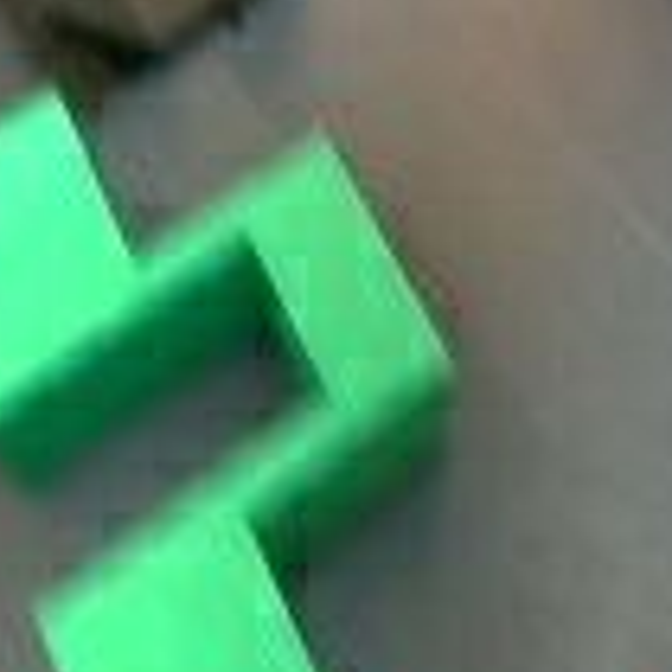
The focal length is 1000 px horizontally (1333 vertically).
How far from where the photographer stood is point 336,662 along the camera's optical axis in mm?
246

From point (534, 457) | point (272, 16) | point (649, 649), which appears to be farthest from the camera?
point (272, 16)

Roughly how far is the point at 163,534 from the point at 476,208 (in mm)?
116

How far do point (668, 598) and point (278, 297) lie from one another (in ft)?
0.37

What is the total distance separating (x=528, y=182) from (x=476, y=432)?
0.210 feet

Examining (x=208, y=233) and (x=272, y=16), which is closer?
(x=208, y=233)

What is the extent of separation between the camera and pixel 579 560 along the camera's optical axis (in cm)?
24.8

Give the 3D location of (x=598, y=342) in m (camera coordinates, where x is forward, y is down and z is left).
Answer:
(0.271, 0.002, -0.073)

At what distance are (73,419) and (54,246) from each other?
0.03 meters

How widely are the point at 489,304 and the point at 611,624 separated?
0.07 metres

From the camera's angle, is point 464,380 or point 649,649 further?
point 464,380

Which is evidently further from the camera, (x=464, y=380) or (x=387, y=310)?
(x=464, y=380)

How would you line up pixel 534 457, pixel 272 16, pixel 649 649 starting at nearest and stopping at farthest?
pixel 649 649 < pixel 534 457 < pixel 272 16

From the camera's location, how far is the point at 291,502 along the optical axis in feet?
0.78

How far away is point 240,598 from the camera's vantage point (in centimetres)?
22.3

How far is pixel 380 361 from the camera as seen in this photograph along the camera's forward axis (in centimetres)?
24.1

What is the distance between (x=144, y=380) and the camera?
27.2cm

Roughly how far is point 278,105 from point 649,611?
159mm

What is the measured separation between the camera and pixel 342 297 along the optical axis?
24.9 centimetres

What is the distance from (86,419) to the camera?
0.27 m

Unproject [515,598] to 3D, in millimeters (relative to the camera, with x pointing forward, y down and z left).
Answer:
(247, 49, -45)

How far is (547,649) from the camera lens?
0.24m

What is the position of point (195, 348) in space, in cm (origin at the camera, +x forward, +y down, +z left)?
(27.5, 0.2, 3.6)
